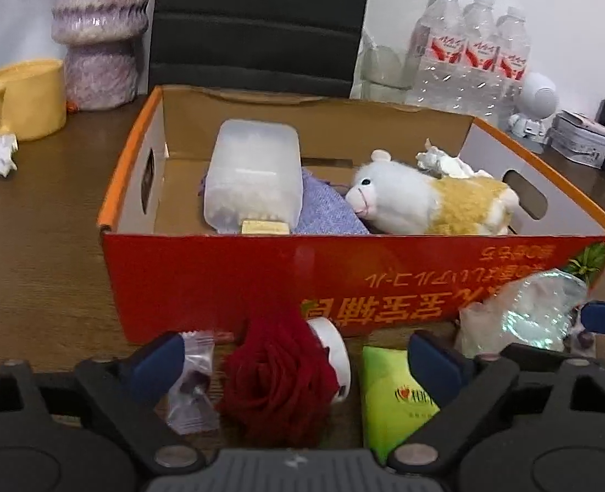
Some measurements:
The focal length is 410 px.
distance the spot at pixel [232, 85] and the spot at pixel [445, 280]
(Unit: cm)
37.7cm

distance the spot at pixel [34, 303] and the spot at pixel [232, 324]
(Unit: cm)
12.3cm

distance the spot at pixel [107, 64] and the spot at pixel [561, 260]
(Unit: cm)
52.5cm

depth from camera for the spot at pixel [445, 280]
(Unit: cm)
20.7cm

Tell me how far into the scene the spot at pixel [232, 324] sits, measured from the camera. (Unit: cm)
19.4cm

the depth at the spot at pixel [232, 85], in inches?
18.5in

